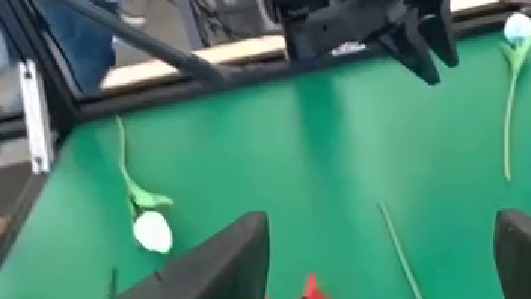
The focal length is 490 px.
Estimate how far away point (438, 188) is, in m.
0.474
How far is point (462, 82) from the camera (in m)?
0.632
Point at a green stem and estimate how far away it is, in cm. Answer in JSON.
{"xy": [399, 248], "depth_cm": 41.8}
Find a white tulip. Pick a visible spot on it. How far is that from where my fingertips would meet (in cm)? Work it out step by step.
Where the fingertips would meet: pixel (378, 236), depth ~ 10.9 cm
White tulip: pixel (150, 227), depth ~ 45.3 cm
Forward = object depth - fingertip depth = 45.3 - 10.9 = 34.4 cm
Right of the fingertips ~ -17.8 cm
Down from the fingertips ~ 5.1 cm
Straight-line distance = sqrt(forward**2 + right**2 + down**2) = sqrt(34.4**2 + (-17.8)**2 + 5.1**2) = 39.1 cm
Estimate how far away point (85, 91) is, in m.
0.740
